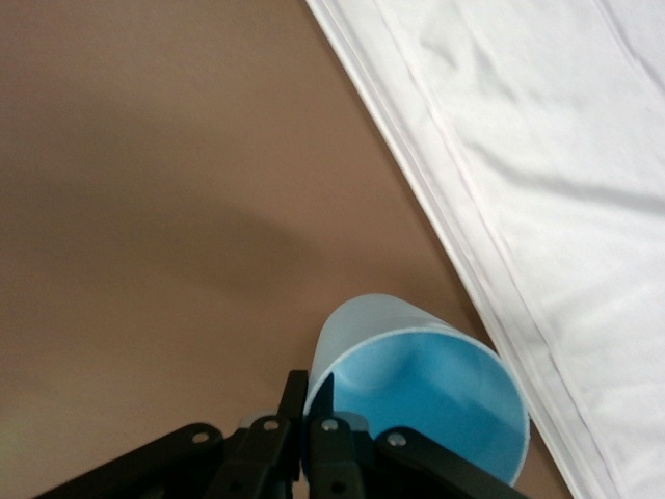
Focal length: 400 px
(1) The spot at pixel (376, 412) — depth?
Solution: It's about 21.8 cm away.
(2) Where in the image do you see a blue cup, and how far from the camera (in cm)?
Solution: (431, 386), 21.5 cm
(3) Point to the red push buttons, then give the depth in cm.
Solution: I don't see the red push buttons anywhere in the frame.
